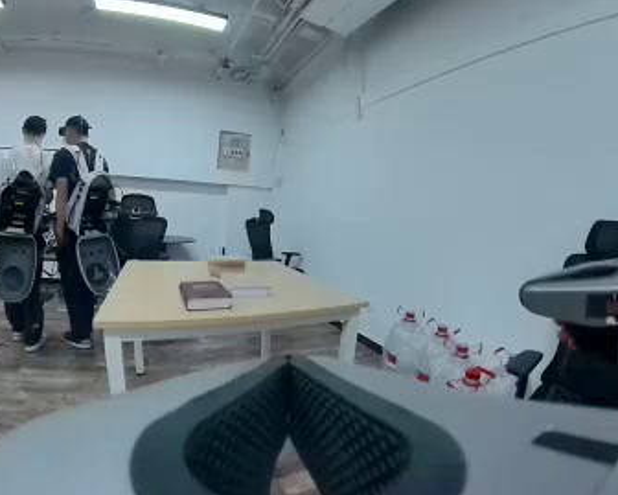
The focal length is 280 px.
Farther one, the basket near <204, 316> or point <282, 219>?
Not visible.

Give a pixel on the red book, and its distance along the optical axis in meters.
<208, 293>, 0.93 m

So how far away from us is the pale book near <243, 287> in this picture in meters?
1.08 m.

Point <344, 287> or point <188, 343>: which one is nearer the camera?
Point <188, 343>.

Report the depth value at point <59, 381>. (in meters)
1.22 m.

